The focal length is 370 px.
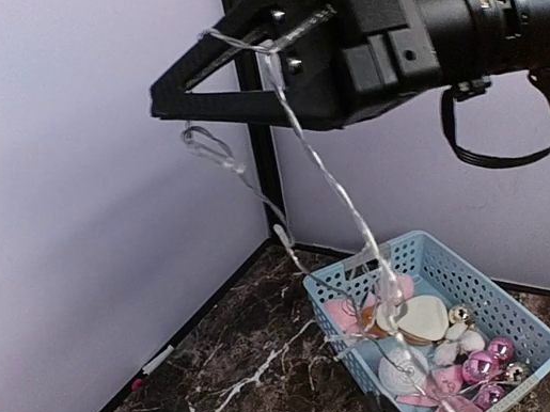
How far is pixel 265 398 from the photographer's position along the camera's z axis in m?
0.42

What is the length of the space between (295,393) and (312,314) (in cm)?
14.3

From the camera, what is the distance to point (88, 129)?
1.331ft

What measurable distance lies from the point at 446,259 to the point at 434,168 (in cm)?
15.6

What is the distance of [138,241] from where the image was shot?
0.49m

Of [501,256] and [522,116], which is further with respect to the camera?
[501,256]

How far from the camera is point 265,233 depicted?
77.1 centimetres

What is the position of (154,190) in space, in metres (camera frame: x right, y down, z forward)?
(-0.174, -0.023, 0.511)

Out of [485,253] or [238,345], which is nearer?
[238,345]

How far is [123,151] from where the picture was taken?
45.7 centimetres

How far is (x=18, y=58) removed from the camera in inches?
12.28

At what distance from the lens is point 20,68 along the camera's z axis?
0.32 meters

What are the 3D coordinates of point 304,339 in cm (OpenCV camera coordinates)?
(4.3, 19.0, 49.7)

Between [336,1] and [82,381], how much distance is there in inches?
20.67

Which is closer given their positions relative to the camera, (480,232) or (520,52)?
(520,52)

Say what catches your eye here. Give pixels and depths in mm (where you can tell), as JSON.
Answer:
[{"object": "light string", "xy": [304, 146]}, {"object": "blue basket", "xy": [534, 333], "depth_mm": 339}]

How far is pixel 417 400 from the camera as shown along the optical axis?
36.7 cm

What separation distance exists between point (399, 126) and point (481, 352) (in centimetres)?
35.7
